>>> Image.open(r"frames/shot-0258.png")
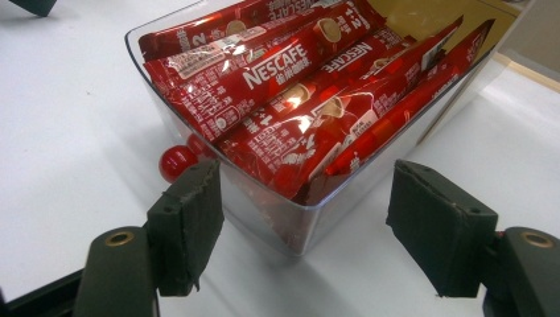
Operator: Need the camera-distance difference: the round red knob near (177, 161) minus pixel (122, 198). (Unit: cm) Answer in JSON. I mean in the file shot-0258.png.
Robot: {"result_cm": -2.6}
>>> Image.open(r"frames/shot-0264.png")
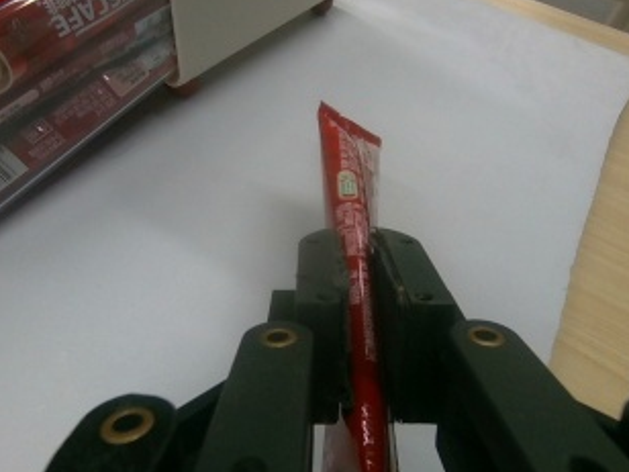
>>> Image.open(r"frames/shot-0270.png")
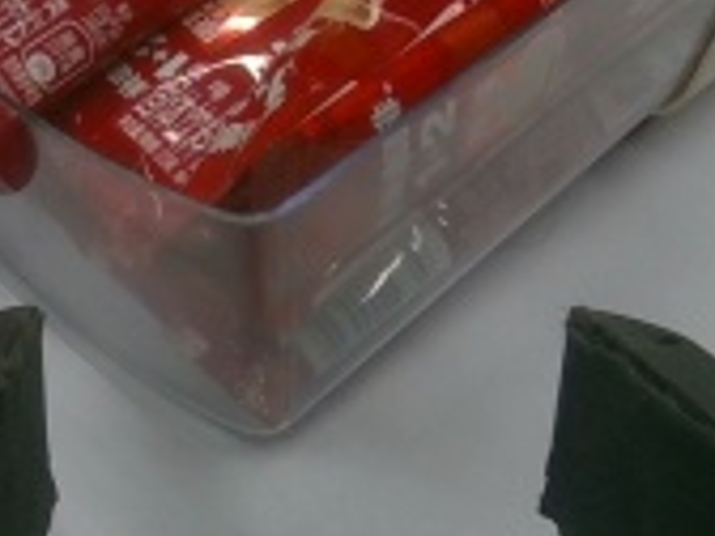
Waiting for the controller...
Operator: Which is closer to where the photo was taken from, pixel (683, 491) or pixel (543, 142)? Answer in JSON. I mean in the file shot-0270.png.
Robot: {"result": "pixel (683, 491)"}
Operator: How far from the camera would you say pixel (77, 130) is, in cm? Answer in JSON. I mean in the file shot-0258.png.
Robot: {"result_cm": 16.5}
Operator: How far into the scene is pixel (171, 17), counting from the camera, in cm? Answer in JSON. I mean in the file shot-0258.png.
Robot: {"result_cm": 13.8}
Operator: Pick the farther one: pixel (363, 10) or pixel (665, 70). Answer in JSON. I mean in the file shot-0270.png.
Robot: {"result": "pixel (665, 70)"}
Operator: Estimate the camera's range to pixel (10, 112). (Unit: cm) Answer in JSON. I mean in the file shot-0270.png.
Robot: {"result_cm": 12.2}
